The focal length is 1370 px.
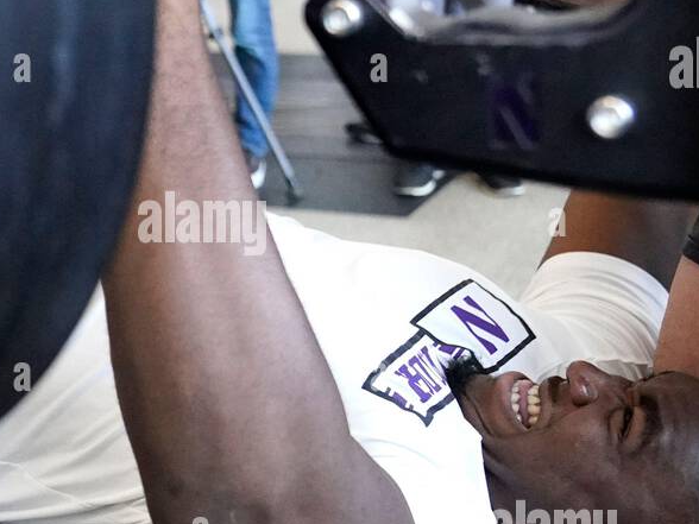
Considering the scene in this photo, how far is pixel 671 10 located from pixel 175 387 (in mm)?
401

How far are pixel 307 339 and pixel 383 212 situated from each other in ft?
6.65

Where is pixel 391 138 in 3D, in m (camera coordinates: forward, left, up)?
(0.53, -0.02, 0.05)

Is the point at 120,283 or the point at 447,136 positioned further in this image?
the point at 120,283

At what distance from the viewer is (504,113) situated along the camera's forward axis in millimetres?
500

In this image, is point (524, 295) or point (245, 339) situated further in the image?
point (524, 295)

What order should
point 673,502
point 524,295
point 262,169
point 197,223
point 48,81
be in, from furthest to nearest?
point 262,169
point 524,295
point 673,502
point 197,223
point 48,81

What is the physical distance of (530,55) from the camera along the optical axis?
489 millimetres

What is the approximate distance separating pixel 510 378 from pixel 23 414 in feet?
1.35

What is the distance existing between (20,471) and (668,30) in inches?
30.7

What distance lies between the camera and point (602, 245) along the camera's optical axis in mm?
1478

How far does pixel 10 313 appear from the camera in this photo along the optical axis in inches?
19.5

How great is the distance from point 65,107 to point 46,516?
2.19 ft

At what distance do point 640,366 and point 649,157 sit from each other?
2.85 ft

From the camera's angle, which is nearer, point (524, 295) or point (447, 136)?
point (447, 136)

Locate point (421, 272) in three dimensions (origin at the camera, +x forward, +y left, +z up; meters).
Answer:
(1.24, -0.06, -0.01)

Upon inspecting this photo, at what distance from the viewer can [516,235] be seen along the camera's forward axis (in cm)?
270

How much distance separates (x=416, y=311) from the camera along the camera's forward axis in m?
1.19

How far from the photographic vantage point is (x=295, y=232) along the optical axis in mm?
1255

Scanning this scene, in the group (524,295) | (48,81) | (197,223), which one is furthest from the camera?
(524,295)

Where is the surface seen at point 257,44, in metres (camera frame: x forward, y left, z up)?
(3.08, 0.21, 0.49)

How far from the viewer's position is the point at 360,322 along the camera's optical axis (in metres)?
1.14

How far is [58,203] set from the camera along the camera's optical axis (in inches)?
19.6
